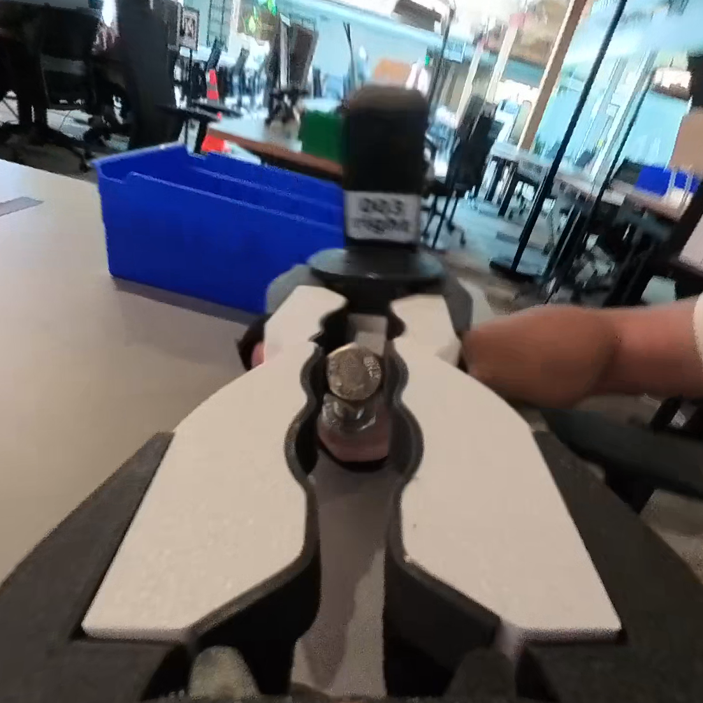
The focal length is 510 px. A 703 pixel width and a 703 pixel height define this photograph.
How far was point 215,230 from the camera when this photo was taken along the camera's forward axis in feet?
1.509

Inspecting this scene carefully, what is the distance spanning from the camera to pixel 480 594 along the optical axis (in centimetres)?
6.4

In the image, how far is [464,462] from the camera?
0.282ft

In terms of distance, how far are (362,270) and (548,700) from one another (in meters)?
0.225

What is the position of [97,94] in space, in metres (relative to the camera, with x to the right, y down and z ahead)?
(-1.722, -1.717, 3.648)

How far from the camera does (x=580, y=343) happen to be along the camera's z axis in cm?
44.4

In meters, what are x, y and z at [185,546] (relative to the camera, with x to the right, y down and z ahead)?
(-0.023, 0.028, 0.071)

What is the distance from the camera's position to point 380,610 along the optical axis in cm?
24.1

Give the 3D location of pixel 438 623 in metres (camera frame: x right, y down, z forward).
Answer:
(0.012, 0.037, 0.066)

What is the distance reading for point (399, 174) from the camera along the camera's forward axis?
0.268m

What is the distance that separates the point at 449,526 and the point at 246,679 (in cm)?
3.4

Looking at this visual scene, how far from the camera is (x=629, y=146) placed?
4.689m

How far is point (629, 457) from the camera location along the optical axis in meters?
0.537

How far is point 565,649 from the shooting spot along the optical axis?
0.191ft
